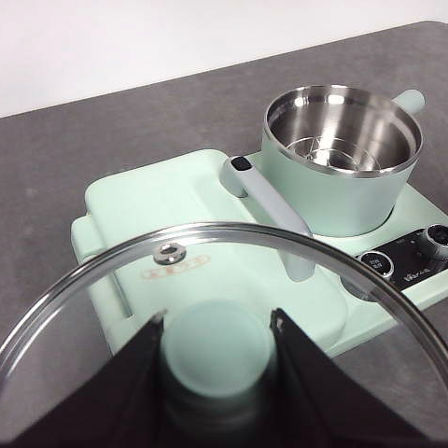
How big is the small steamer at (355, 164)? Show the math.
Actual size ≈ 14.2 cm
Edge pixels: (261, 146), (409, 175)
Size in the image = √((409 - 261)² + (175 - 146)²) = 151 px
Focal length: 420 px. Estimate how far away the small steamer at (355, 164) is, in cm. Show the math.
Depth = focal length × actual size / size in the image = 420 × 14.2 / 151 = 39.5 cm
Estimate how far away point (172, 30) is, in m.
0.71
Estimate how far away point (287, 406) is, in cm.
8.6
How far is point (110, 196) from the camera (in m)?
0.42
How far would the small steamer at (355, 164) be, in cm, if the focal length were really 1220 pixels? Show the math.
Depth = focal length × actual size / size in the image = 1220 × 14.2 / 151 = 114.7 cm
